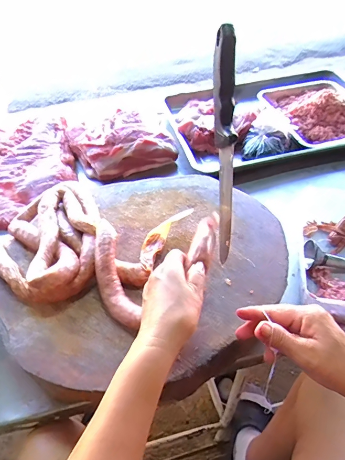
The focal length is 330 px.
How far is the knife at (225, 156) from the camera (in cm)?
44.9
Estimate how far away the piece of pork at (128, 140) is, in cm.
84.8
